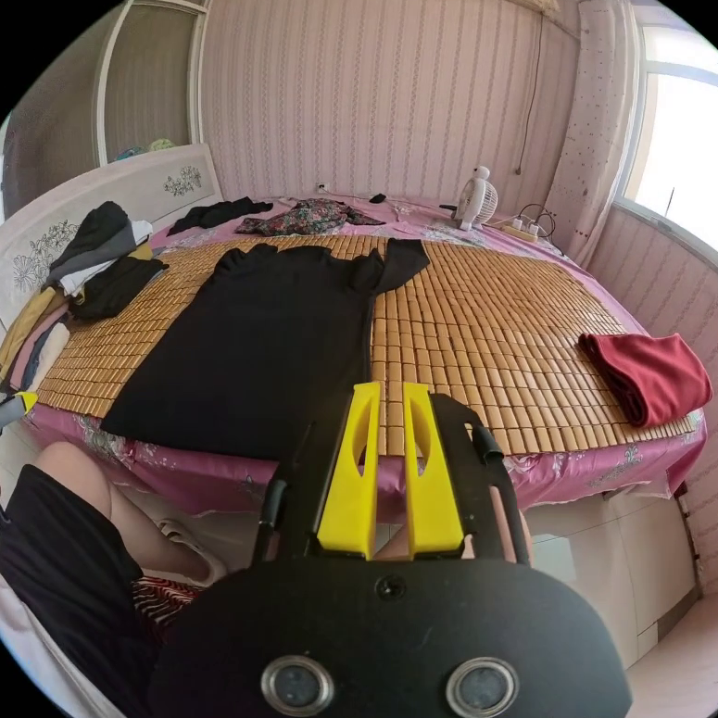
closest between point (440, 516) and point (534, 293): point (440, 516)
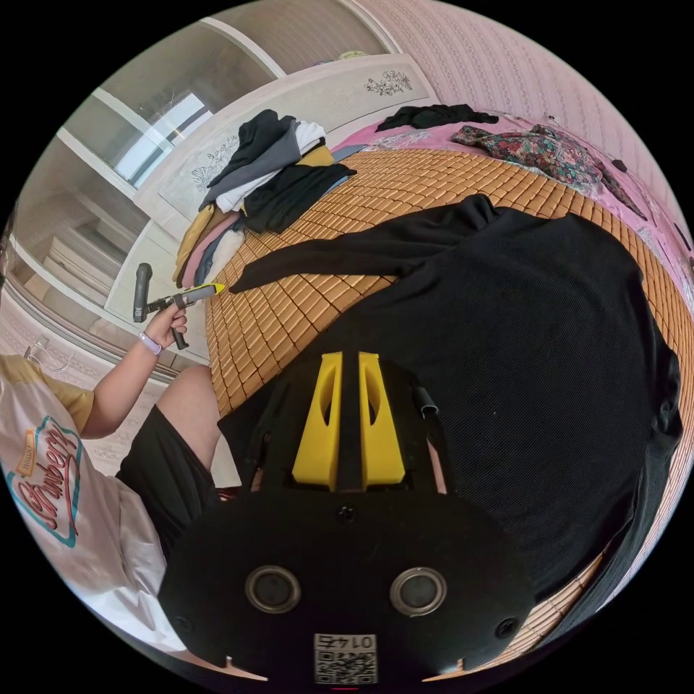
closest between point (460, 439) and point (238, 188): point (460, 439)
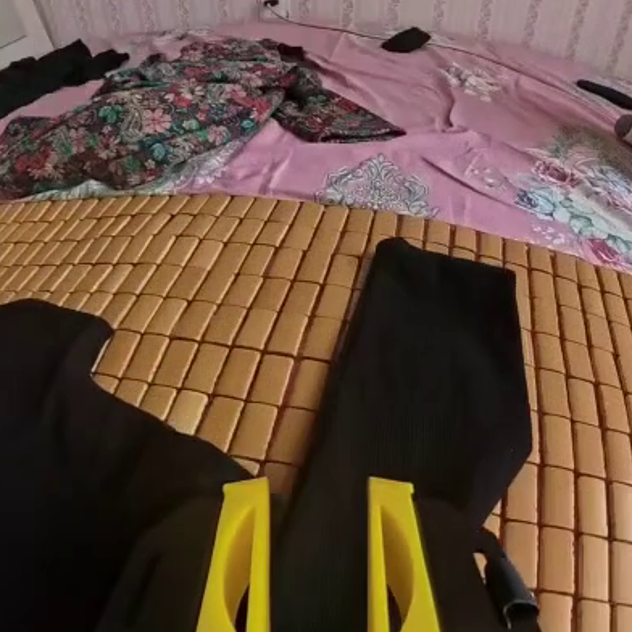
closest between point (516, 157) and point (316, 461): point (316, 461)
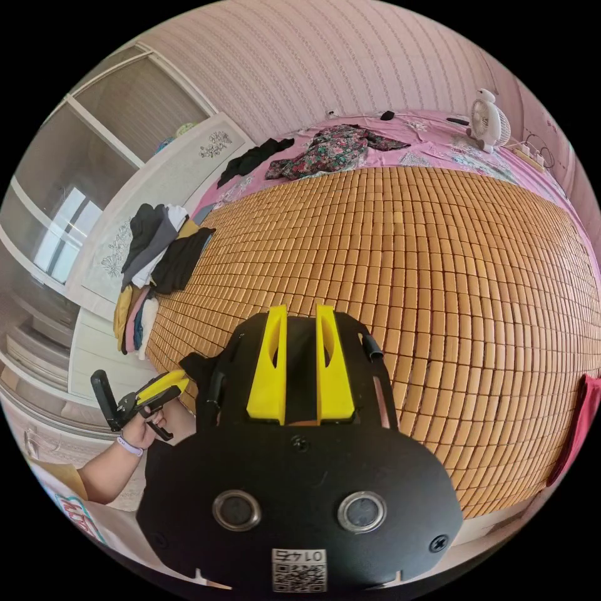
closest between point (322, 255) and point (182, 186): point (322, 255)
